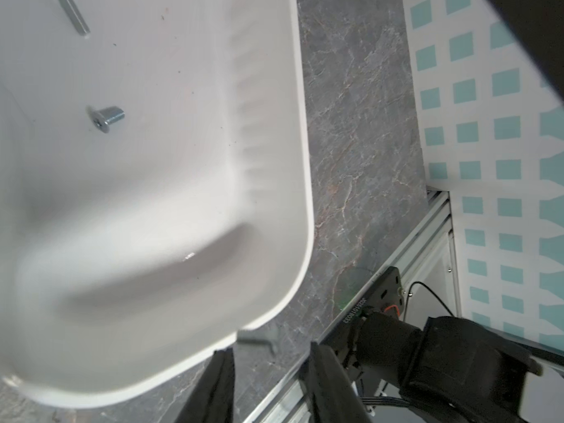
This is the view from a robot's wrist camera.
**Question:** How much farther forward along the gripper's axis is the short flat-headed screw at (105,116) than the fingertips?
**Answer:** 102 millimetres

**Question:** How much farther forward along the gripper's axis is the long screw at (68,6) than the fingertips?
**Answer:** 112 millimetres

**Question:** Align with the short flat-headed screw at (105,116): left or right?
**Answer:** left

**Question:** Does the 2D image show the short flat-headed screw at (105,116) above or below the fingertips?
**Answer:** above

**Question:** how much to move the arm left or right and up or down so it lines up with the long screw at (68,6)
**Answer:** 105 millimetres left; 111 millimetres up

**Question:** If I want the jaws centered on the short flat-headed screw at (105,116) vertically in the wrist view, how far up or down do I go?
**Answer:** 61 millimetres up

